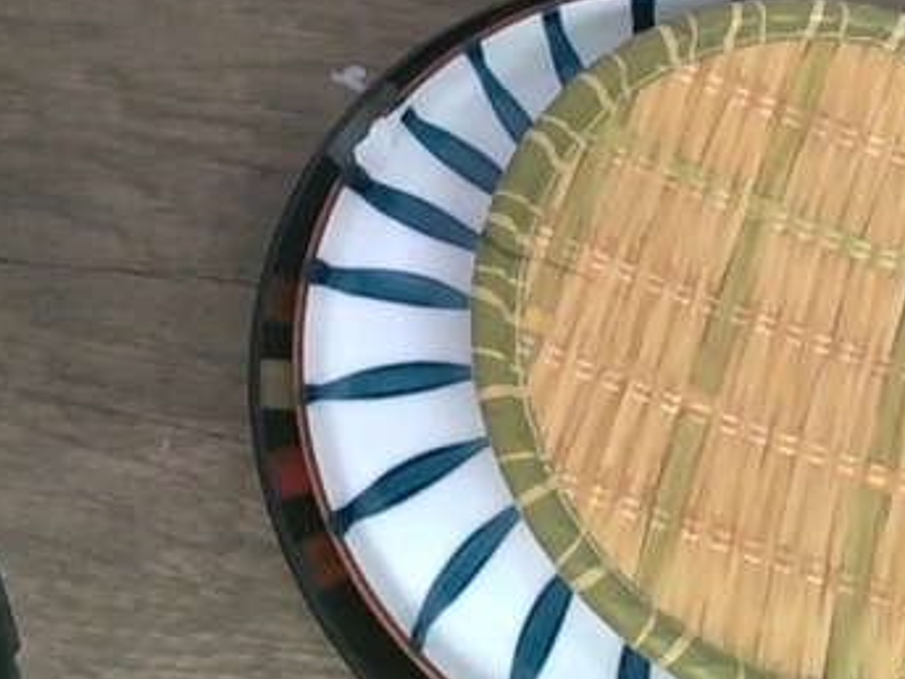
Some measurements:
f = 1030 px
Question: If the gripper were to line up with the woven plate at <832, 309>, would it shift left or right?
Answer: right

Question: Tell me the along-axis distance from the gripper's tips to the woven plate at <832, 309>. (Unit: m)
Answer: 0.156

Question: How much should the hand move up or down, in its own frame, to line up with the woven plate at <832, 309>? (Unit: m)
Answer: down: 0.051

